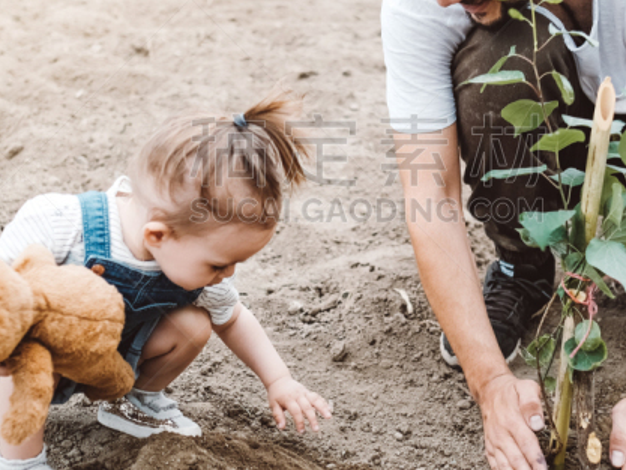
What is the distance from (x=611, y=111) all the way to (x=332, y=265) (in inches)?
48.3

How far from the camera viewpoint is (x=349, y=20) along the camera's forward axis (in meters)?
3.90

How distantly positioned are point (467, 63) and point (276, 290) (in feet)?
2.76

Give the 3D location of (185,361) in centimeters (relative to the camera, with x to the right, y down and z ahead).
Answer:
(-26, 25, 170)

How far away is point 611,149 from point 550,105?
34 cm

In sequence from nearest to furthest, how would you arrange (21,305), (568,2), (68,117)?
1. (21,305)
2. (568,2)
3. (68,117)

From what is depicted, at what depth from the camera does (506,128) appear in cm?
181

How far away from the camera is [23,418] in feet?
4.30

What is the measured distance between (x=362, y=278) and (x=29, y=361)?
110 cm

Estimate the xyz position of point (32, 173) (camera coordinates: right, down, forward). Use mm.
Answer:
(-881, -197, 2638)

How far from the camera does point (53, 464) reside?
1707 millimetres

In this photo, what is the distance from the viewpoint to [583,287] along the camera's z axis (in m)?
1.34

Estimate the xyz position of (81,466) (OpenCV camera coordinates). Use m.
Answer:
(-0.45, 0.45, 1.70)

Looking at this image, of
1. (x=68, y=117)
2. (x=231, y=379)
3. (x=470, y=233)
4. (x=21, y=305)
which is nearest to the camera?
(x=21, y=305)

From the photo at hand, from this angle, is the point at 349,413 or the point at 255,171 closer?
the point at 255,171

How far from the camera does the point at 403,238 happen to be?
2445mm

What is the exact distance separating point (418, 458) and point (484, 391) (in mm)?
255

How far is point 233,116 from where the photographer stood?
151cm

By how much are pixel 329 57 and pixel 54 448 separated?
215cm

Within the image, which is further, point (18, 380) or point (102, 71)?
point (102, 71)

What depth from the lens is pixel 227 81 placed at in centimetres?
320

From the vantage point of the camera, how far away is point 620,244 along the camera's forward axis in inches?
47.8

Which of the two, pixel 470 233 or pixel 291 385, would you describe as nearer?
pixel 291 385
